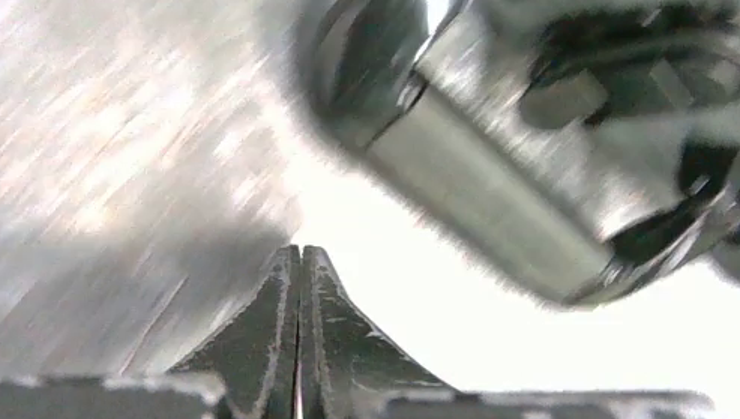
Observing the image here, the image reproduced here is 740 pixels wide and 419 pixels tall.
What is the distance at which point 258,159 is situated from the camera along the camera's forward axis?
14.5 cm

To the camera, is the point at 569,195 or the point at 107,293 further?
the point at 569,195

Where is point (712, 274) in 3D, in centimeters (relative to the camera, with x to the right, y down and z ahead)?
(14.4, 2.7, 29.1)

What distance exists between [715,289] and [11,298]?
27.9 cm

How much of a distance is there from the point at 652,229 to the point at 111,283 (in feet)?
0.504

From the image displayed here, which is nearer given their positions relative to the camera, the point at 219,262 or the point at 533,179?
the point at 219,262

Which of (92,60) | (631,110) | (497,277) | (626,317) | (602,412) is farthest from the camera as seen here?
(626,317)

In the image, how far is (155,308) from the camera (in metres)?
0.132

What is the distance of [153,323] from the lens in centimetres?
13.2

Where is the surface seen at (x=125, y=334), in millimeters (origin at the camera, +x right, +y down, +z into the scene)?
(-50, 25, 128)

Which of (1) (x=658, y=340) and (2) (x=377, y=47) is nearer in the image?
(2) (x=377, y=47)

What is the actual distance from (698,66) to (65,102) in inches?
5.21

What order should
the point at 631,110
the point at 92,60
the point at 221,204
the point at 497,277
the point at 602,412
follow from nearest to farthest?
1. the point at 602,412
2. the point at 92,60
3. the point at 221,204
4. the point at 631,110
5. the point at 497,277

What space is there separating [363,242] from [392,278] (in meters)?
0.014

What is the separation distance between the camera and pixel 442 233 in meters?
0.184

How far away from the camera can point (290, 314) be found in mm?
102

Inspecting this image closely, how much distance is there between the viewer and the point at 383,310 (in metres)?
0.172

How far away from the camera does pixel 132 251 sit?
128 millimetres

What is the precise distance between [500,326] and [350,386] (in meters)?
0.135

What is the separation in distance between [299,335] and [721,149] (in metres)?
0.142

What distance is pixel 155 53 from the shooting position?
0.127 metres

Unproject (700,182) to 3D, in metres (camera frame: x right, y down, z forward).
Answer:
(0.091, -0.008, 0.189)

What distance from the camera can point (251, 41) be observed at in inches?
5.55
